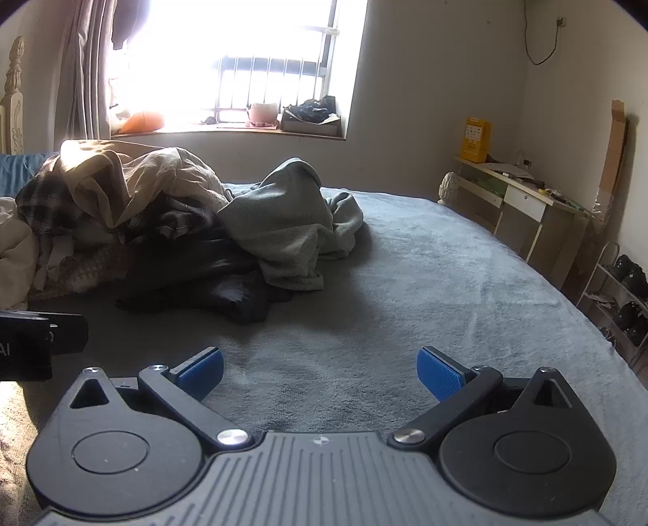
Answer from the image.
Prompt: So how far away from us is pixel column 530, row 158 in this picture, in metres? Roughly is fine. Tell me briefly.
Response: Pixel column 530, row 158 is at a depth of 1.5 metres.

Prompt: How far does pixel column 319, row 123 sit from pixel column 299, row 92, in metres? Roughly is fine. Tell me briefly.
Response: Taking depth into account, pixel column 299, row 92 and pixel column 319, row 123 are 0.6 metres apart.

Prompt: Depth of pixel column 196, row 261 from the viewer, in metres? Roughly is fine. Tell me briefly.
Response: The range from the camera to pixel column 196, row 261 is 0.4 metres.

